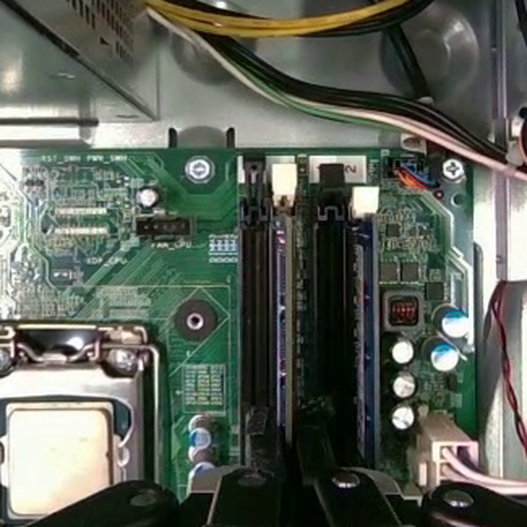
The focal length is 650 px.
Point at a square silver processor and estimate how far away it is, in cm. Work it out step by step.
Pixel: (59, 443)
Endpoints: (4, 460), (112, 460)
Apparent size = 112 − 4 = 108 px
Physical size ≈ 3.0 cm
Distance = focal length × physical size ÷ apparent size = 650 × 3.0 ÷ 108 = 18.1 cm
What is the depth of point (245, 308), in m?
0.176
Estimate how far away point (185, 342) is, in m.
0.183
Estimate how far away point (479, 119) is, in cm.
19.3
